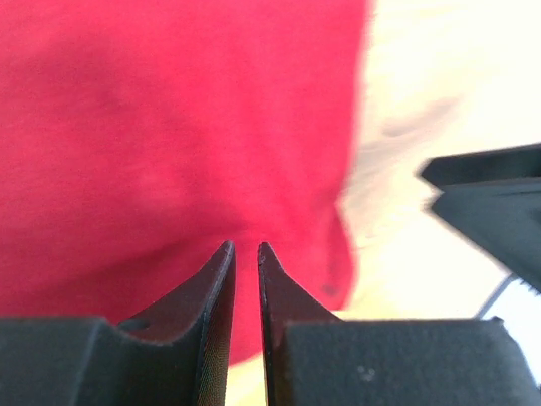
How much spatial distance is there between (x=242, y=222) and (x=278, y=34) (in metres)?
0.10

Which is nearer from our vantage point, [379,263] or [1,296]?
[1,296]

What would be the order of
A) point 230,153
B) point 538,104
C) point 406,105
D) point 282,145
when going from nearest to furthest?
point 230,153
point 282,145
point 406,105
point 538,104

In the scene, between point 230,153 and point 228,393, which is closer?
point 230,153

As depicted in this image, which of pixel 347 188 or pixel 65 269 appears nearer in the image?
pixel 65 269

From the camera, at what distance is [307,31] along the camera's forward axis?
0.22 meters

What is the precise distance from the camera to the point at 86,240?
155 millimetres

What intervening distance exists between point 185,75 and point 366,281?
206 mm

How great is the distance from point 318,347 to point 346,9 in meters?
0.25

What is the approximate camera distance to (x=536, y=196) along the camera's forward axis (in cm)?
13.9

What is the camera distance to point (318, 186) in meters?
0.24

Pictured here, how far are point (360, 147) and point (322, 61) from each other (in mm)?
67

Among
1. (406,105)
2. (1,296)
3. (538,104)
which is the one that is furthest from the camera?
(538,104)

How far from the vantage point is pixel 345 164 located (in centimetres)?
25.6

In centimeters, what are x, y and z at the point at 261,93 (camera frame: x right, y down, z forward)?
(-0.5, -5.6, 20.0)

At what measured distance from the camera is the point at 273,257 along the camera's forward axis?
0.13m

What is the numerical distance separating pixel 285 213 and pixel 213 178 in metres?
0.05

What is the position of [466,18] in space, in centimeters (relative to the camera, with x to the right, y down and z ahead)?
(17.1, -16.1, 34.4)

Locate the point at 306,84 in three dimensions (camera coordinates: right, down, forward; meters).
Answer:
(0.021, -0.068, 0.226)

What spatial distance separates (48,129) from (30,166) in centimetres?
1.5

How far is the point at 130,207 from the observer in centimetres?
16.4

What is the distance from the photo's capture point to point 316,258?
0.788 ft

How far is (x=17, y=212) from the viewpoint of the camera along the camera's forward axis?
0.14m
